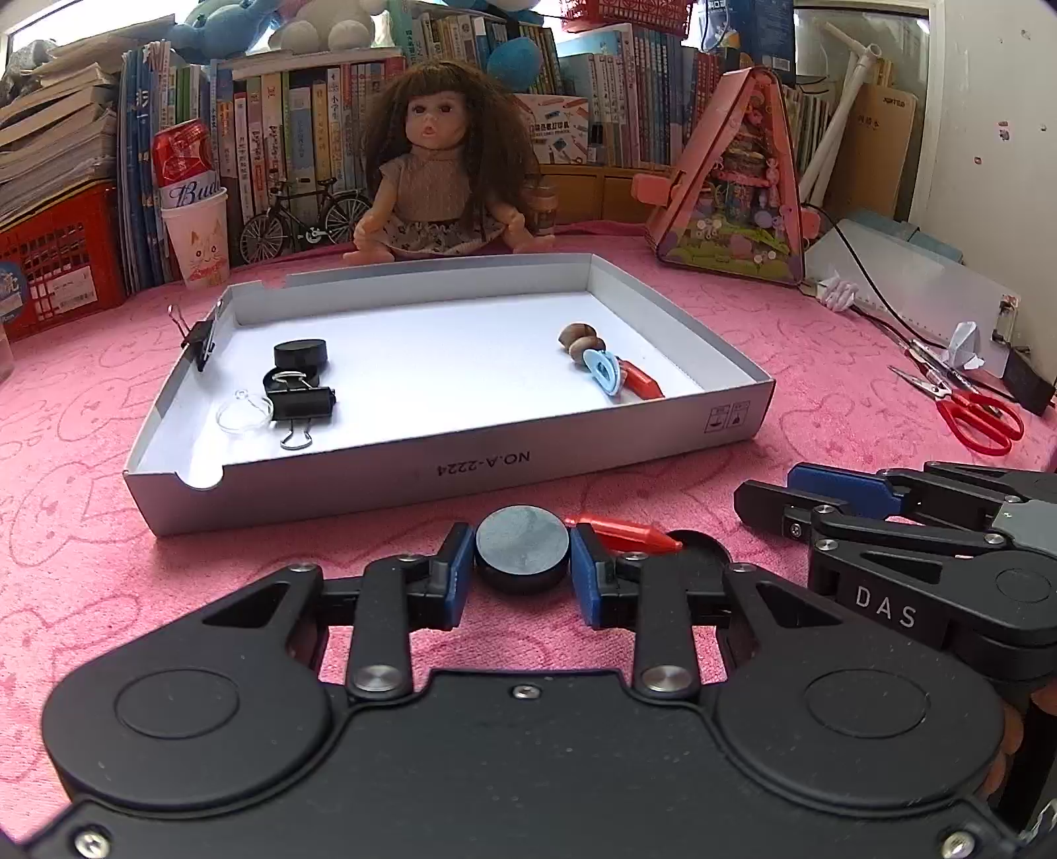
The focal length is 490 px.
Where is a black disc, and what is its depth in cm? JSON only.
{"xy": [522, 545], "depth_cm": 16.0}
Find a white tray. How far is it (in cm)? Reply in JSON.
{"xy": [462, 462], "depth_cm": 18.7}
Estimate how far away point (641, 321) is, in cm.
34.1
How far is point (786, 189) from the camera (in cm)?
44.6
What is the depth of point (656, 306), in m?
0.323
